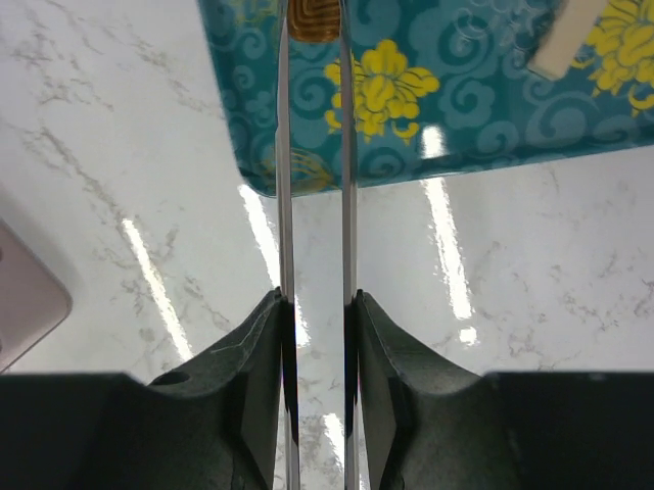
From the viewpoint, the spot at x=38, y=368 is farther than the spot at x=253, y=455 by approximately 266 mm.
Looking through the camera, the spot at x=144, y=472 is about 40 mm away.
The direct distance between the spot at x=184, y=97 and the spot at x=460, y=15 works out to 165 mm.
